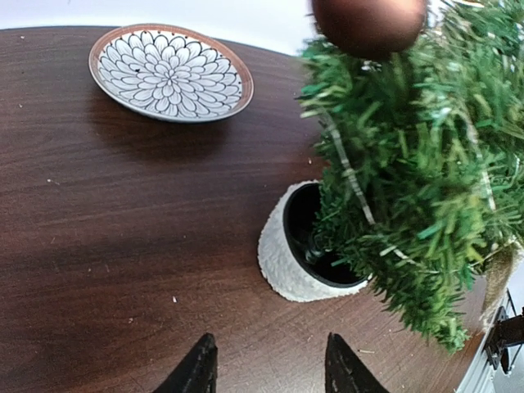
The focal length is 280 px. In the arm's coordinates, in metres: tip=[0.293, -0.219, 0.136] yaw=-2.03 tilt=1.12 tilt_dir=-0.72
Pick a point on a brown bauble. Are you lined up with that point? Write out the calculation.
Brown bauble: at (397, 28)
Spot straight below the gripper: (195, 358)
Gap right in the picture: about -0.002 m
Gap up in the picture: about 0.077 m
Picture right, in the arm's axes = (cos(yaw), sin(yaw)) = (cos(-2.03), sin(-2.03)) = (-0.443, -0.896)
Picture up, in the arm's axes = (-sin(yaw), cos(yaw)) = (0.896, -0.443)
Move = gap right * picture right + gap up * picture up = -0.002 * (-0.443, -0.896) + 0.077 * (0.896, -0.443) = (0.070, -0.032) m
New position = tip + move = (0.293, -0.219) + (0.070, -0.032) = (0.363, -0.251) m
Length of the move = sqrt(0.070^2 + (-0.032)^2) = 0.077 m
Lined up (within 0.02 m)? 0.077 >= 0.02, so no
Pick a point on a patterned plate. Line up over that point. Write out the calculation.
Patterned plate: at (172, 74)
Spot straight below the gripper: (195, 358)
Gap right in the picture: about -0.091 m
Gap up in the picture: about 0.306 m
Picture right, in the arm's axes = (cos(yaw), sin(yaw)) = (cos(-2.03), sin(-2.03)) = (-0.443, -0.896)
Picture up, in the arm's axes = (-sin(yaw), cos(yaw)) = (0.896, -0.443)
Move = gap right * picture right + gap up * picture up = -0.091 * (-0.443, -0.896) + 0.306 * (0.896, -0.443) = (0.314, -0.054) m
New position = tip + move = (0.293, -0.219) + (0.314, -0.054) = (0.607, -0.273) m
Length of the move = sqrt(0.314^2 + (-0.054)^2) = 0.319 m
Already lined up (within 0.02 m)? 0.319 >= 0.02, so no
